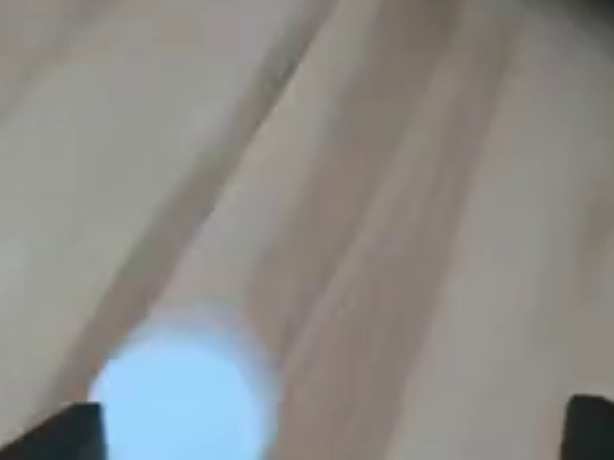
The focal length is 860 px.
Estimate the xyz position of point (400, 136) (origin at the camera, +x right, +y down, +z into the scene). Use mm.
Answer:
(33, -33, 313)

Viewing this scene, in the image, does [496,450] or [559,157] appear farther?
[559,157]

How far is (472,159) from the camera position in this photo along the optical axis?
31.5 centimetres

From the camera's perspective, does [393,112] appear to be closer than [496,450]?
No

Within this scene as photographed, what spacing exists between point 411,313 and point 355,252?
2.7 cm

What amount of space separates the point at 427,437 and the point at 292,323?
0.056 metres

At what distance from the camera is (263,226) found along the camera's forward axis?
28.8cm

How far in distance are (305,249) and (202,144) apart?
2.03 inches

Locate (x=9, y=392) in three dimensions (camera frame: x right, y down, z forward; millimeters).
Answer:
(-90, 49, 248)

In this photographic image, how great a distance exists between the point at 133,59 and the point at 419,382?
15.0 cm

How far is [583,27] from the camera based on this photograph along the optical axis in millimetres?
351

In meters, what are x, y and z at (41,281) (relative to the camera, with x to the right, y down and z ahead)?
(-0.084, 0.016, 0.265)

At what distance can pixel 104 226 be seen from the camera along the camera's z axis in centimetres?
27.7

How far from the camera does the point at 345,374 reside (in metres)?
0.272

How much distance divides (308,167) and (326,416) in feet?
0.286

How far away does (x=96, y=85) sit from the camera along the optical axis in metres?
0.297

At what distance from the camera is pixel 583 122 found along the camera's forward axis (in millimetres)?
331

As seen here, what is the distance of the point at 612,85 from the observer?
13.42 inches

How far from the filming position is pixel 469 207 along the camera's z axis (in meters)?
0.306

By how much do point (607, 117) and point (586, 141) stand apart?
15 mm
